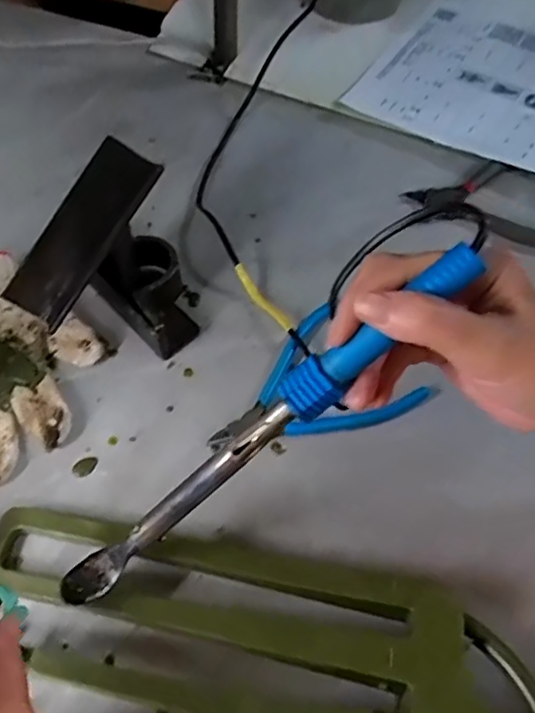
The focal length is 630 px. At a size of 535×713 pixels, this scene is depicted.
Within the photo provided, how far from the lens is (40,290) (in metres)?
0.436

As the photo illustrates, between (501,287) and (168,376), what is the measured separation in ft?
0.845

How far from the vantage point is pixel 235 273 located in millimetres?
501

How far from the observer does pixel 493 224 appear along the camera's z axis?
1.739 ft

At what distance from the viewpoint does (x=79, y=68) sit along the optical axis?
0.659 metres

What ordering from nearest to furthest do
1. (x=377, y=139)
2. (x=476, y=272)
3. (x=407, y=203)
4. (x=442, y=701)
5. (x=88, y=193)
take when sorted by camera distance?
1. (x=476, y=272)
2. (x=442, y=701)
3. (x=88, y=193)
4. (x=407, y=203)
5. (x=377, y=139)

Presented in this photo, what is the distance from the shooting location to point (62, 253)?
42.9 cm

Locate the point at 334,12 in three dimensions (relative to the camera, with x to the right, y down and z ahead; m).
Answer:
(0.076, -0.392, 0.705)

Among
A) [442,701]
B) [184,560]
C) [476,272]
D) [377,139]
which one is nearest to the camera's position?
[476,272]

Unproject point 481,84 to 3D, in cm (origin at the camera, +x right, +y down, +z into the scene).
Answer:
(21.5, -27.3, 63.5)

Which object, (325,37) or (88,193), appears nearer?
(88,193)

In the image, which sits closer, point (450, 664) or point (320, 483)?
point (450, 664)

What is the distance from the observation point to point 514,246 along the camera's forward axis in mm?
528

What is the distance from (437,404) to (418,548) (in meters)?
0.095

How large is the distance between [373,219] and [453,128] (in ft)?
0.445

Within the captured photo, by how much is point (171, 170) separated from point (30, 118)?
0.184m

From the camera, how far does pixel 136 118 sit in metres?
0.617

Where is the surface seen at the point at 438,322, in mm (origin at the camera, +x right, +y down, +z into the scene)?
(72, -15, 271)

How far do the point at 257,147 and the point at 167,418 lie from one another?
0.984ft

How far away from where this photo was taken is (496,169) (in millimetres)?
554

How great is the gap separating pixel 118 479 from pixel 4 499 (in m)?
0.076

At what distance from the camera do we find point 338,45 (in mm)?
694
